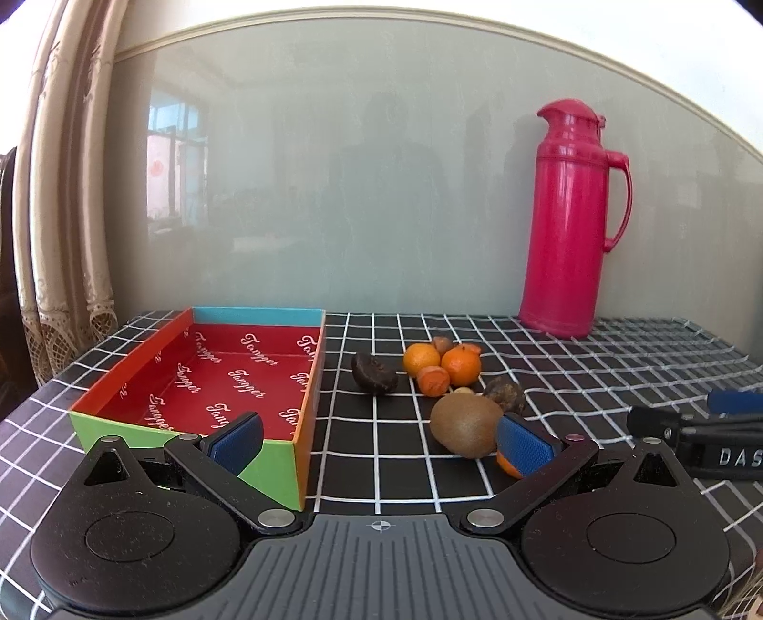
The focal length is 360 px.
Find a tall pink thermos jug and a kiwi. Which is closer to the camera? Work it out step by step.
Tall pink thermos jug: at (571, 244), depth ≈ 47.9 cm
Kiwi: at (462, 420), depth ≈ 24.8 cm
Comparison: 24.8 < 47.9
Answer: kiwi
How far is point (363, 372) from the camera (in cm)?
33.1
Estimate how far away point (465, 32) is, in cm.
45.3
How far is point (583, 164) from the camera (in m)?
0.432
